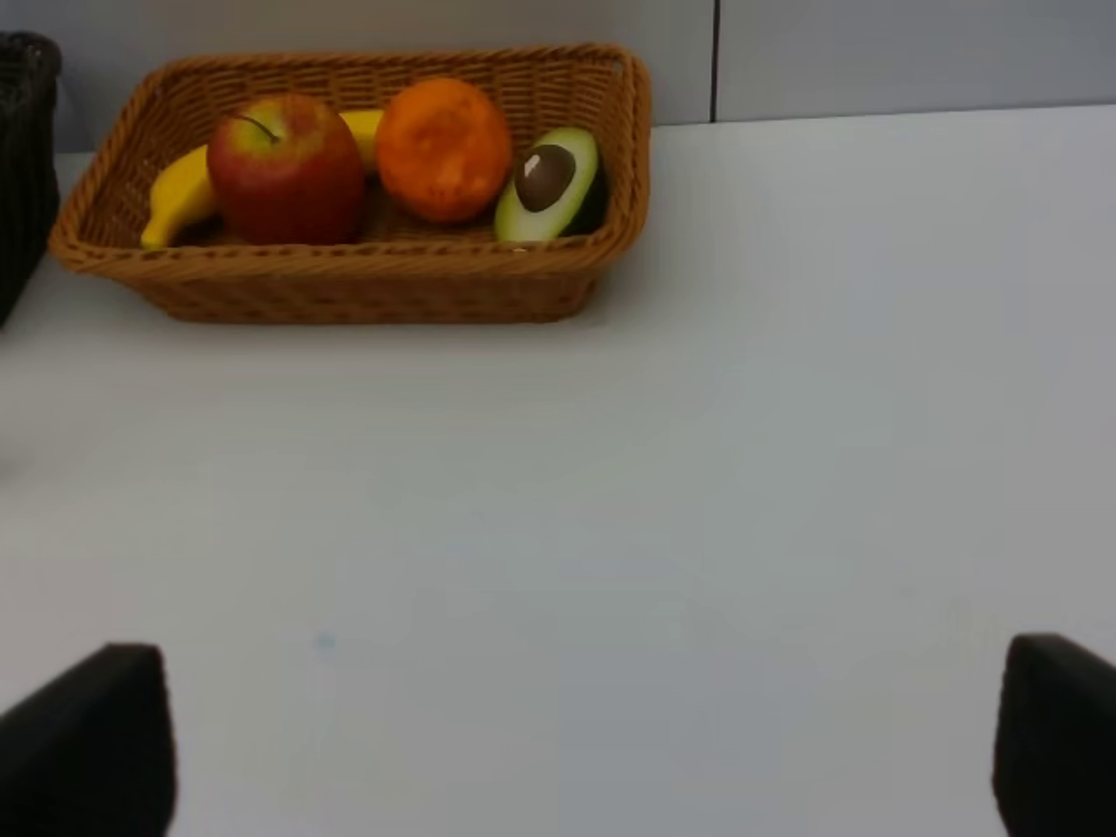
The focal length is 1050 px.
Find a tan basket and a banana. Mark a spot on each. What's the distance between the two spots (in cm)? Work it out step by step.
Tan basket: pixel (347, 288), depth ≈ 51.9 cm
Banana: pixel (175, 192), depth ≈ 55.7 cm
Gap in the image plane ≈ 11.2 cm
Depth gap = 55.7 − 51.9 = 3.8 cm
Total distance = √(gap in the image plane² + depth gap²) = √(11.2² + 3.8²) = 11.8 cm
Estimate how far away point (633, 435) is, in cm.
49.4
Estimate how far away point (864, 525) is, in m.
0.450
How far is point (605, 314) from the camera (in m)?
0.551
